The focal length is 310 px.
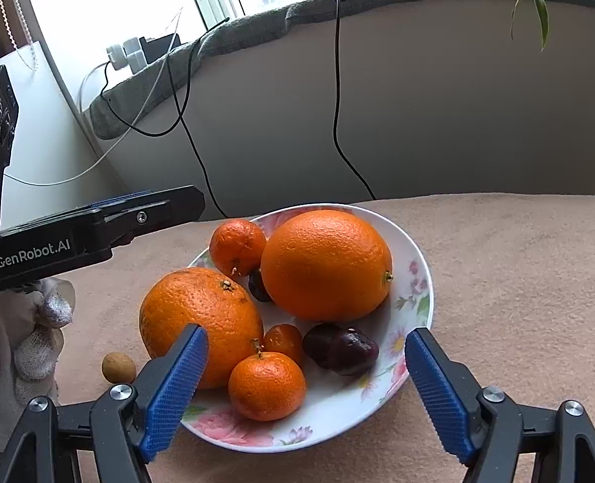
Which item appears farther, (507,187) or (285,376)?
(507,187)

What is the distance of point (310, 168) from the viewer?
0.417 metres

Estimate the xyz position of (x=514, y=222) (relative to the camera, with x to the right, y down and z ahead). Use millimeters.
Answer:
(168, -16, 199)

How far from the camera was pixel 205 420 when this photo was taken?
0.455 ft

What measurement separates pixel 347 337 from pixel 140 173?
53.0cm

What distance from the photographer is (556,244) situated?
169mm

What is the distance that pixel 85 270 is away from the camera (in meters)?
0.364

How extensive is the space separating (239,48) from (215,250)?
273 mm

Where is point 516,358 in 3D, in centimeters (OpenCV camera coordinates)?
(12.0, 6.4, 13.1)

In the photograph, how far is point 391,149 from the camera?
1.204ft

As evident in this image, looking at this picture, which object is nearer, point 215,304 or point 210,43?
point 215,304

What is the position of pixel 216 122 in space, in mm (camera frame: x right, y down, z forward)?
(-114, -168, 406)

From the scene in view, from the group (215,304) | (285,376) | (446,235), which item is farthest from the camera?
(446,235)

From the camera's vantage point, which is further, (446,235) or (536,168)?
(536,168)

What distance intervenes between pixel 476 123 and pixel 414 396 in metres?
0.320

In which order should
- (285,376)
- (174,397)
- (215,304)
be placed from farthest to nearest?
(215,304) → (285,376) → (174,397)

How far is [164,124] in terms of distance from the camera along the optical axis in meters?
0.431

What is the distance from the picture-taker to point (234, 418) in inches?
5.56

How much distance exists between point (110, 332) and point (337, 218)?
243mm

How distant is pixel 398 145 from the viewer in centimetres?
36.1

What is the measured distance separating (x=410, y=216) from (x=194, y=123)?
33.4cm

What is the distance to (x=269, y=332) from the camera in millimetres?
171

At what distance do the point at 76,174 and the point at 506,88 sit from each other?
71.3cm
